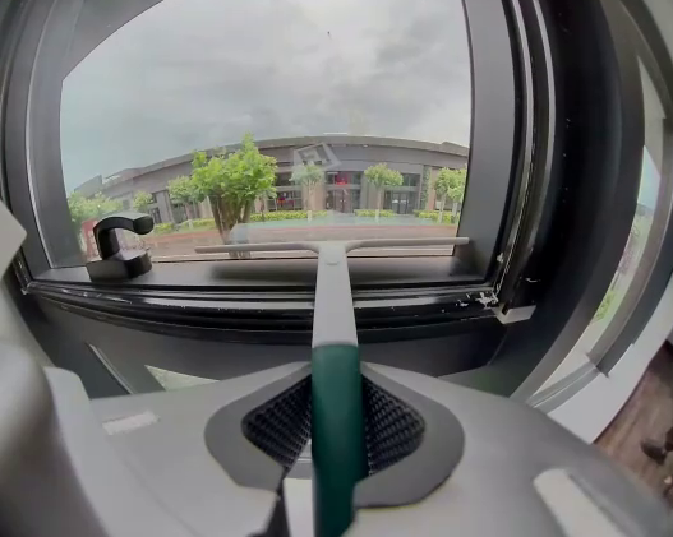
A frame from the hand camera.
1. How far does the camera sit from the point at column 479, row 263?
a. 148 mm b. 104 mm
a
2. How far does the camera sit from the point at column 416, row 396?
a. 62 mm b. 95 mm
a
3. How far does the camera sit from the point at column 280, row 430?
a. 11 mm b. 36 mm c. 68 mm d. 20 mm
c
4. How far does the camera sit from the point at column 517, row 296?
a. 119 mm b. 71 mm
a
5. How far does the camera sit from the point at column 236, row 398?
a. 28 mm b. 61 mm c. 13 mm
b
6. How far does the camera sit from the point at column 487, row 305?
a. 129 mm b. 259 mm
a
7. The point at column 296, row 390 is how far from the camera?
a. 50 mm b. 79 mm
b
8. dist the point at column 487, row 305 to the point at column 517, row 296?
a. 15 mm b. 8 mm c. 27 mm
c
